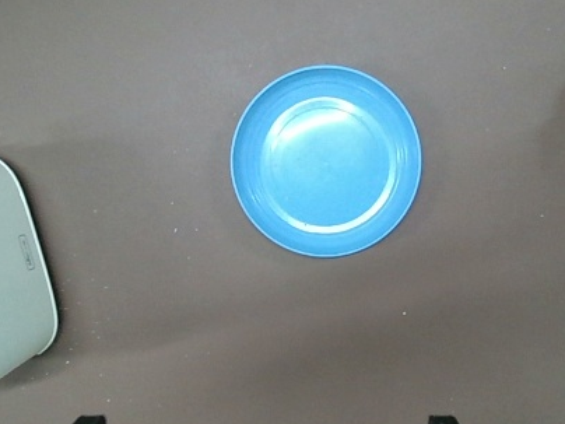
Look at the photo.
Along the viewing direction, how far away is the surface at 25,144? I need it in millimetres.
603mm
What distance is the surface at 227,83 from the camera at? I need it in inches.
23.1in
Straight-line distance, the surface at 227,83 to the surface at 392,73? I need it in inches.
7.0in
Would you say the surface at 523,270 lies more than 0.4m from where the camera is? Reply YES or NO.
YES
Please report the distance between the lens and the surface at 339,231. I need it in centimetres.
58.4cm
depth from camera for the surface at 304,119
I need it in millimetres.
577mm
